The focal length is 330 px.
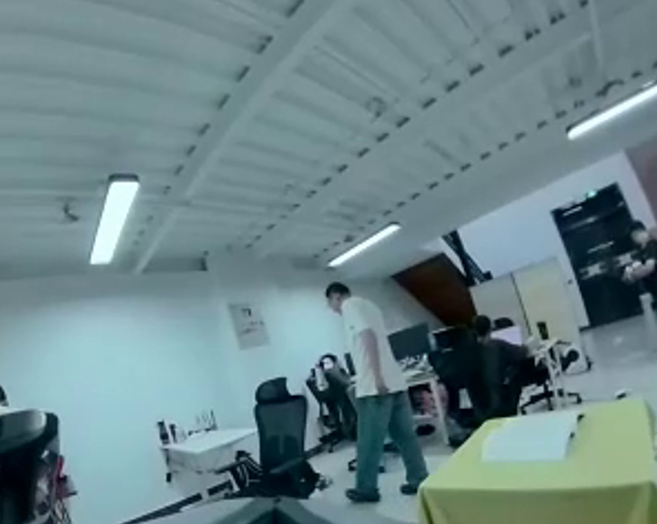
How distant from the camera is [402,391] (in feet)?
7.41

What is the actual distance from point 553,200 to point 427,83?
7.76 metres

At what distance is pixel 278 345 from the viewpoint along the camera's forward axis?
4.29 metres

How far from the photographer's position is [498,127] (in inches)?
137.56

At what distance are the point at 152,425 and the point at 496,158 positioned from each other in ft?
16.17

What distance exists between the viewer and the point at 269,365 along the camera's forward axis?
159.16 inches

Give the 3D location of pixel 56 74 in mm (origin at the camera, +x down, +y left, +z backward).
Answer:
(-1113, 1386, -1428)

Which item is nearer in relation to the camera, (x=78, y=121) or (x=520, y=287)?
(x=78, y=121)

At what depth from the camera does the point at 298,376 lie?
168.33 inches

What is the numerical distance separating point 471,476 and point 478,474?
21mm

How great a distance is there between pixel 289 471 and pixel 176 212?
7.486 feet

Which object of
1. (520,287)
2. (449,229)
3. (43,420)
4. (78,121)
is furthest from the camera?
(520,287)

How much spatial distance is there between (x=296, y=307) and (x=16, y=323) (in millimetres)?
3539

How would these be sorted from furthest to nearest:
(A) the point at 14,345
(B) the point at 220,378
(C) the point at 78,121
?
(B) the point at 220,378
(A) the point at 14,345
(C) the point at 78,121

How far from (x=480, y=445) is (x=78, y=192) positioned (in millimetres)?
3063

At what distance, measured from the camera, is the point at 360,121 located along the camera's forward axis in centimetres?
284.0

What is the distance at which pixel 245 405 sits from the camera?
11.666 ft

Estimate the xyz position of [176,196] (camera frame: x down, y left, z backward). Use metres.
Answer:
(-0.585, 1.233, -2.655)

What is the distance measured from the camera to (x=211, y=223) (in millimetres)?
3622

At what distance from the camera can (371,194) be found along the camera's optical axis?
4.23m

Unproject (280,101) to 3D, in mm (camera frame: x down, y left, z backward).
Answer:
(-1146, 306, -2352)

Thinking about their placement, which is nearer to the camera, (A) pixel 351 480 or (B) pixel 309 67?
(B) pixel 309 67
